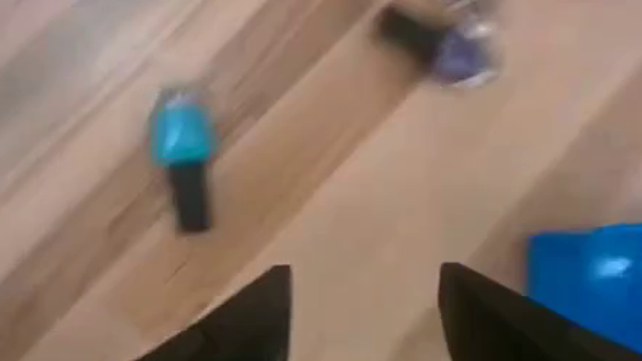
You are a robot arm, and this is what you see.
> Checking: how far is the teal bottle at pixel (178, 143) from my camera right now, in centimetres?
20.1 cm.
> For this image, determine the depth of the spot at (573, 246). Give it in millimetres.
225 mm.
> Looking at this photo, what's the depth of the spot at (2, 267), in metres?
0.199 m.
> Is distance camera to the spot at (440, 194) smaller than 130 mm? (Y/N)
N.
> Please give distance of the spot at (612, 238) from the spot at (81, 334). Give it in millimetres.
246 mm.
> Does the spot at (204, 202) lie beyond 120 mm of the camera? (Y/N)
Y.
